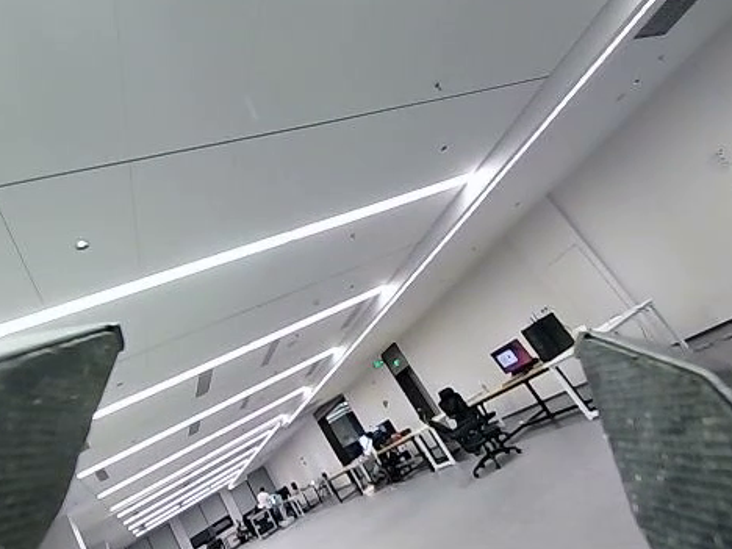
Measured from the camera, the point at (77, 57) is 63.9 in away.
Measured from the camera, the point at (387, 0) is 82.9 in away.
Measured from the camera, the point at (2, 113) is 64.1 in away.
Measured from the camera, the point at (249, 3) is 70.7 in away.
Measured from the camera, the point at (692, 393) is 2.5 in away.
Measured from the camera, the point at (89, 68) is 65.8 in away.
